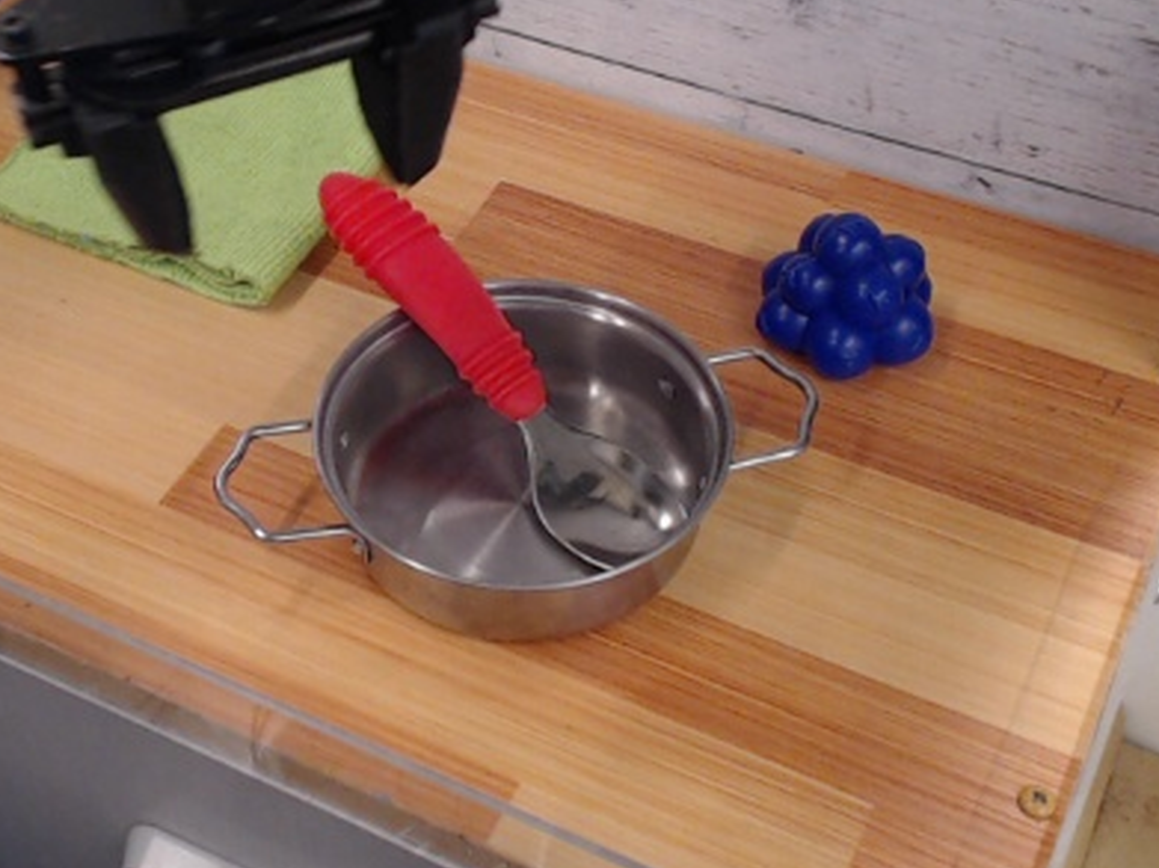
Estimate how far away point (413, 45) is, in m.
0.359
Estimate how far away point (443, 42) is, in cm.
36.1
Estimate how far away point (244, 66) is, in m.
0.361
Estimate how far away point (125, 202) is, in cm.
36.7
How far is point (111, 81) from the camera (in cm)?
34.9
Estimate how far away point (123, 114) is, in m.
0.347
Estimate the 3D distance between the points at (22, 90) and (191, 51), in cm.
3.4
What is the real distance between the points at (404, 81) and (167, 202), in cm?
5.5
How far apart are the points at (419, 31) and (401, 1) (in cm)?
0.9
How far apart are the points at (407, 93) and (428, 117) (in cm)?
1.1
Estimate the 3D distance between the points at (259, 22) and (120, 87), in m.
0.031
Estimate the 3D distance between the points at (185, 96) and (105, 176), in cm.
2.3
